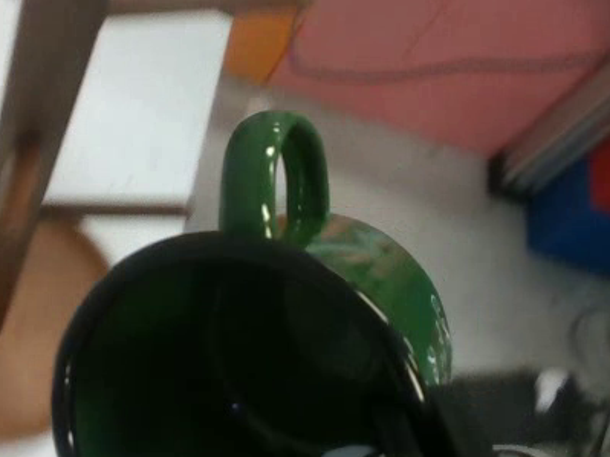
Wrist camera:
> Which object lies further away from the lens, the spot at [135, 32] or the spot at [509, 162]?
the spot at [509, 162]
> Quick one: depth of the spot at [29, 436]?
0.5 m
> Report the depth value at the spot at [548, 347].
1.4 m
